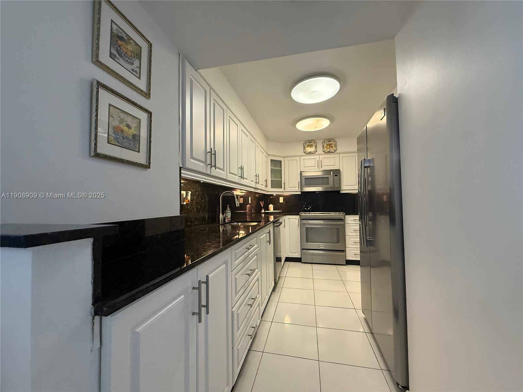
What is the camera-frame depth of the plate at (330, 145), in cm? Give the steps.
Opposite edges: (322, 146), (336, 146)
Physical size parallel to the image plane ≈ 29.2 cm
Apparent size = 336 − 322 = 14 px
Focal length ≈ 210 px
Depth = focal length × physical size / apparent size = 210 × 29.2 / 14 = 438.0 cm
